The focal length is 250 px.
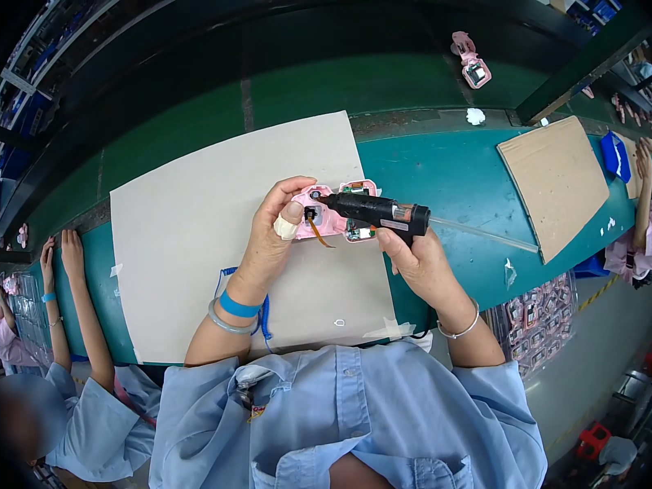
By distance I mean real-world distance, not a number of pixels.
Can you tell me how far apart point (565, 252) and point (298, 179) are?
0.54 m

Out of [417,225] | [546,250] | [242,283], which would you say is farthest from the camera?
[546,250]

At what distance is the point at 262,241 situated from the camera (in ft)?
0.88

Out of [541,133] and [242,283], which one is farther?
[541,133]

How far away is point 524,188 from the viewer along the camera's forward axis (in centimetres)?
33.7

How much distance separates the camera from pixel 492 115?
358 mm

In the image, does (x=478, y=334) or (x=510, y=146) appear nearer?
(x=478, y=334)

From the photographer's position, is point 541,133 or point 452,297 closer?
point 452,297

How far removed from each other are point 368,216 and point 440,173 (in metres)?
0.19

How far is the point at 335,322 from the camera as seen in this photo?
35.0 centimetres

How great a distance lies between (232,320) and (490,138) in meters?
0.51

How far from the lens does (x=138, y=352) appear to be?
14.29 inches

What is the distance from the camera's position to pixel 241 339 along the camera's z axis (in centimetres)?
31.6

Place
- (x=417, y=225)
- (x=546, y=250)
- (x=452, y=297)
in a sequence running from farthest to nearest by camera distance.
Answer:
1. (x=546, y=250)
2. (x=452, y=297)
3. (x=417, y=225)

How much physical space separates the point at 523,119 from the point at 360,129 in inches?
14.06

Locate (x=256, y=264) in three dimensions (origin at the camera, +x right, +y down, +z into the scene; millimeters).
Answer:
(-79, 22, 274)

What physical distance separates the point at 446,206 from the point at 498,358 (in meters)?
0.25

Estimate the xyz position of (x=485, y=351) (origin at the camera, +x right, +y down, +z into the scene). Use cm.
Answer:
(21.5, 14.9, 26.8)

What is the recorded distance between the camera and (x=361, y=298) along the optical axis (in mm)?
352

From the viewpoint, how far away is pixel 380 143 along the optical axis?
0.36m

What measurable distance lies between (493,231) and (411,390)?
0.932ft

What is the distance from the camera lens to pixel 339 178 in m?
0.36

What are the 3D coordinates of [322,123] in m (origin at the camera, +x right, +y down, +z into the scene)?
(-0.006, -0.189, 0.359)
